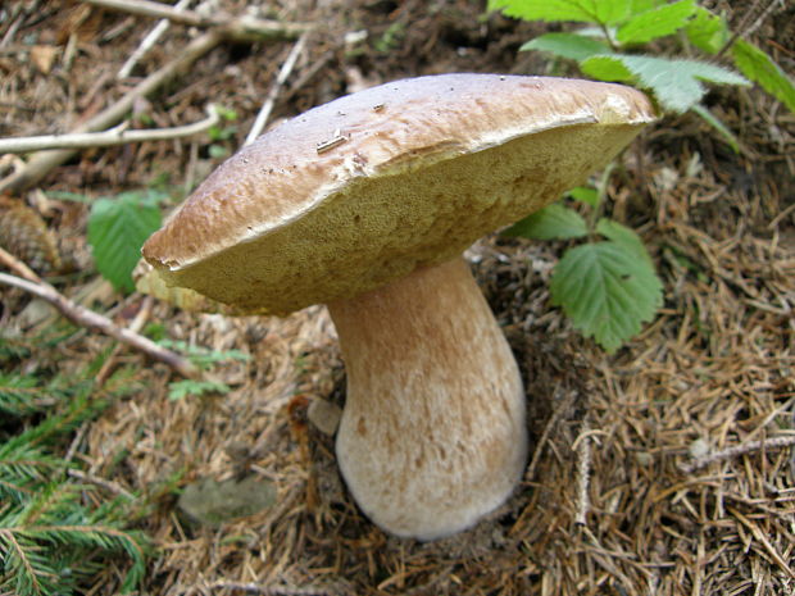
the surface at 275,210 vs the green leaf near 662,77 farther:
The green leaf near 662,77.
the surface at 458,447 range from camera:
0.247 metres.
the surface at 593,427 depth estimate:
0.251 metres.
the surface at 681,340 distance from lens:
0.275 metres.
